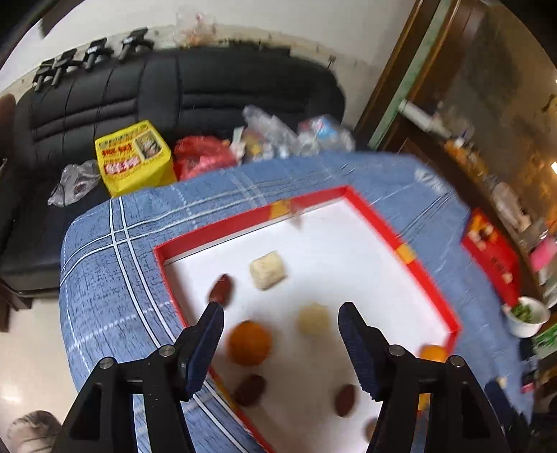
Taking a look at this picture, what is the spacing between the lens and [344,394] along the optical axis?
0.443ft

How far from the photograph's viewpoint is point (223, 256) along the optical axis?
200 millimetres

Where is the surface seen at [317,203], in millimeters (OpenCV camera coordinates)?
(48, -29, 273)

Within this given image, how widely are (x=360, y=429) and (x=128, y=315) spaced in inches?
8.64

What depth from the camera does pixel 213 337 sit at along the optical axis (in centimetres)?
9.0

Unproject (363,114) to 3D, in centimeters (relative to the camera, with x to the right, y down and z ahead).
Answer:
(53.3, -71.8, 120.3)

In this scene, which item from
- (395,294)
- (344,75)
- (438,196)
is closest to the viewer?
(395,294)

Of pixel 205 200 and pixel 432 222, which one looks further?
pixel 432 222

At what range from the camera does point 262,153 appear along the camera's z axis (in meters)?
0.77

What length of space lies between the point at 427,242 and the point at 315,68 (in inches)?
40.50

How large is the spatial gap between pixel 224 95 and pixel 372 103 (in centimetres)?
85.9

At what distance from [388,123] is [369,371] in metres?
1.39

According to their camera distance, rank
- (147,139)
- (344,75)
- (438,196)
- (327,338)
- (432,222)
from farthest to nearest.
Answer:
(344,75) → (147,139) → (438,196) → (432,222) → (327,338)

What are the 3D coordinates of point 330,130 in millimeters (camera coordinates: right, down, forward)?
(212, -402, 846)

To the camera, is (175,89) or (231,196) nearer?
(231,196)

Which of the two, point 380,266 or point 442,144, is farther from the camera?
point 442,144

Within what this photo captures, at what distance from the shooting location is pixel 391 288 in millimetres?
230

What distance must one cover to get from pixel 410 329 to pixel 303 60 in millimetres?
1194

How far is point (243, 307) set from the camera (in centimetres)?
17.3

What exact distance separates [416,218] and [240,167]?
1.054ft

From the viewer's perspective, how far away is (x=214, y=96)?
822 mm

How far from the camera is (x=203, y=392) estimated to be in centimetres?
12.1

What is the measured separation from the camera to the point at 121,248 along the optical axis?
0.537 ft
